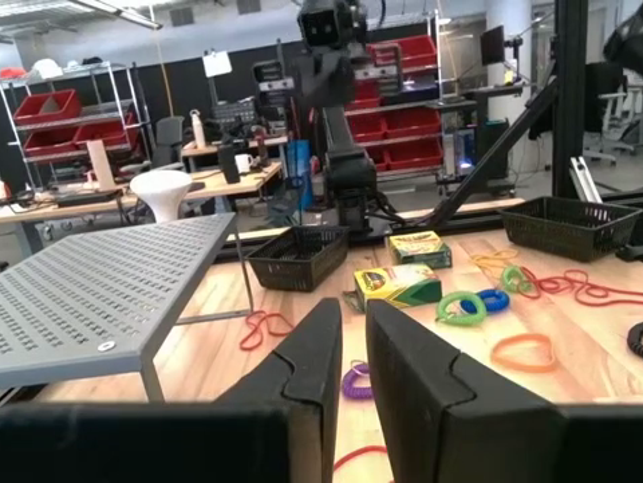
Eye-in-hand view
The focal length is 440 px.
Straight-line distance, the point at (x=528, y=226) to the point at (x=215, y=57)?
A. 8.54 m
B. 3.99 m
C. 18.28 m
D. 1.87 m
B
What's the depth to the point at (x=229, y=447)?
A. 0.05 m
B. 0.03 m
B
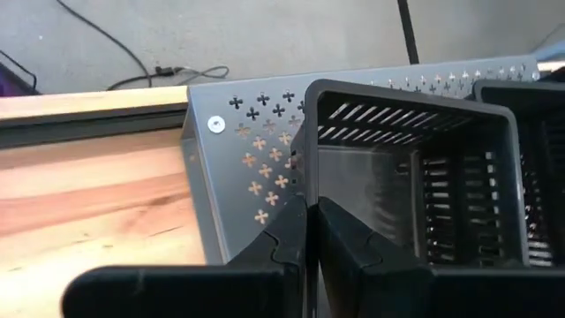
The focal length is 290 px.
Straight-line distance, the point at (x=143, y=41) to the point at (x=313, y=163)?
A. 2.16 m
B. 4.16 m
C. 1.12 m
D. 0.58 m
C
What's the depth to the point at (x=25, y=155)?
A. 0.23 m
B. 0.43 m
A
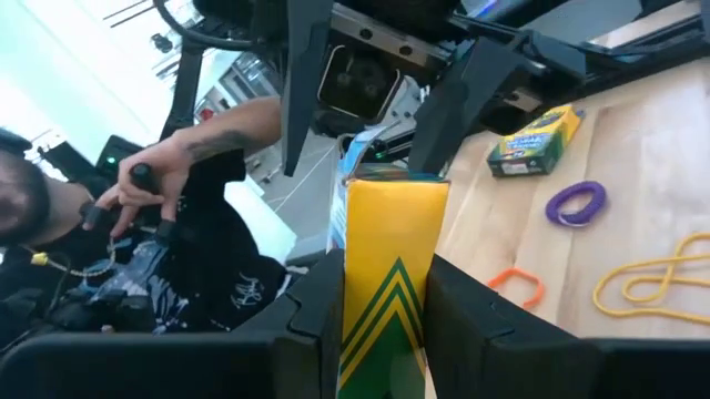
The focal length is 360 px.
Straight-line distance, the point at (x=619, y=196) to the point at (x=478, y=181)?
A. 0.51 m
B. 0.10 m
C. 0.30 m
D. 0.18 m
D
What's the depth to the point at (x=683, y=306)?
A. 0.22 m
B. 0.40 m
C. 0.07 m
D. 0.13 m
A
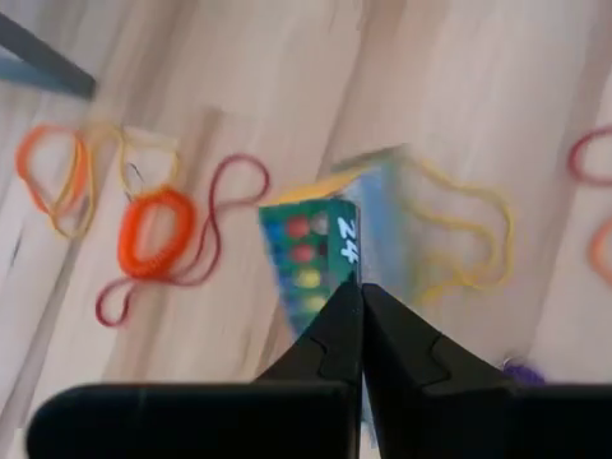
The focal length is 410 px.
Straight-line distance, the point at (x=539, y=236) to the point at (x=332, y=273)?
A. 0.15 m
B. 0.07 m
A
What's the depth to the point at (x=153, y=75)?
A. 0.61 m
B. 2.86 m
C. 1.32 m
D. 0.28 m
D
